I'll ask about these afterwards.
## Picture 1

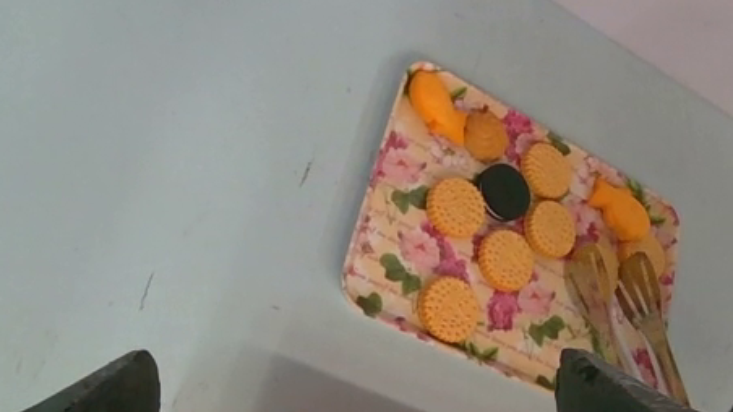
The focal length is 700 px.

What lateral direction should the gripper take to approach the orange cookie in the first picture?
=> right
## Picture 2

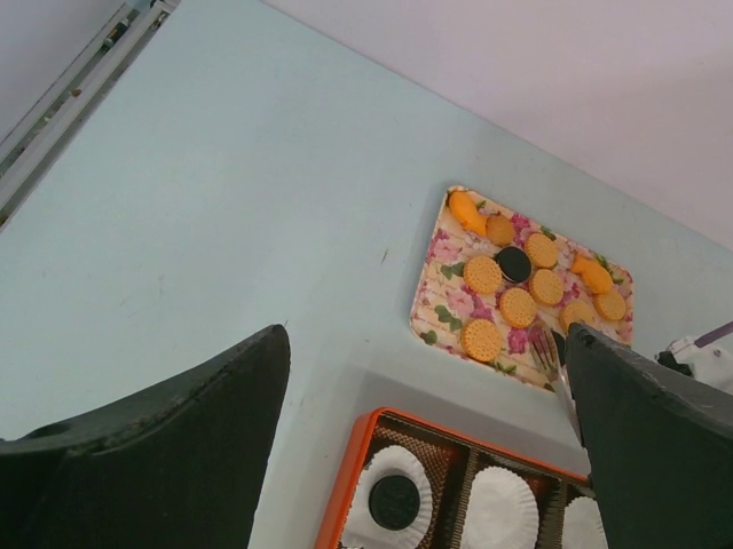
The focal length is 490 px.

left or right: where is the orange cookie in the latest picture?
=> right
